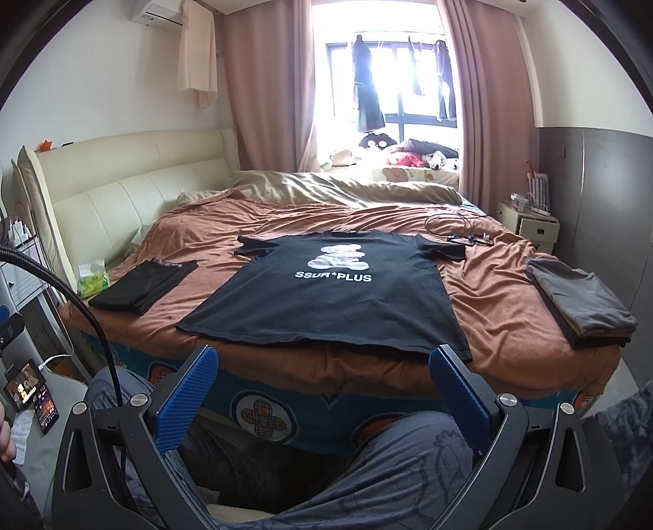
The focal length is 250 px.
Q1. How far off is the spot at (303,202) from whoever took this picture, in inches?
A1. Maybe 58.2 inches.

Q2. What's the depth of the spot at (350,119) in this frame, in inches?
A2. I'd estimate 83.0 inches.

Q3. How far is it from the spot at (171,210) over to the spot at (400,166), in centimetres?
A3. My estimate is 170.4 centimetres.

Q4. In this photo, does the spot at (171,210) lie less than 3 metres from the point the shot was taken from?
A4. Yes.

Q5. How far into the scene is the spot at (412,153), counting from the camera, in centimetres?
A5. Approximately 198.1 centimetres.

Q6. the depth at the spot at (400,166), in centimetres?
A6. Roughly 193.0 centimetres.

